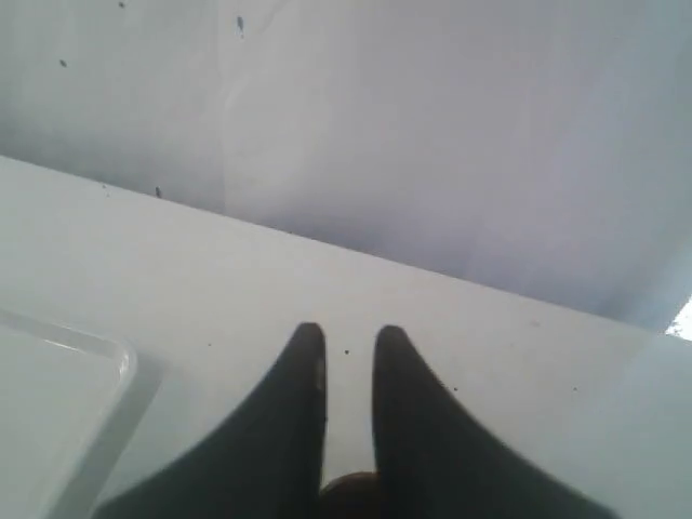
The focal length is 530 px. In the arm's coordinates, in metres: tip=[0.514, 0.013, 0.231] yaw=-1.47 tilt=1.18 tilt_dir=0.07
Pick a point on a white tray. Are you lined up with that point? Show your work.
White tray: pixel (66, 378)
Where the gripper would land if lowered straight down: below the image
Gap right in the image ≈ -0.165 m
Gap up in the image ≈ 0.136 m
Image right, in the arm's axes = (cos(yaw), sin(yaw)) = (cos(-1.47), sin(-1.47)) = (0.101, -0.995)
Image up, in the arm's axes = (-sin(yaw), cos(yaw)) = (0.995, 0.101)
Move = gap right · image right + gap up · image up = -0.165 · (0.101, -0.995) + 0.136 · (0.995, 0.101) = (0.119, 0.178) m
Goal = tip + move = (0.514, 0.013) + (0.119, 0.178) = (0.633, 0.191) m
Length of the move = √(0.119² + 0.178²) = 0.214 m
Lined up (within 0.02 m)? 0.214 ≥ 0.02, so no
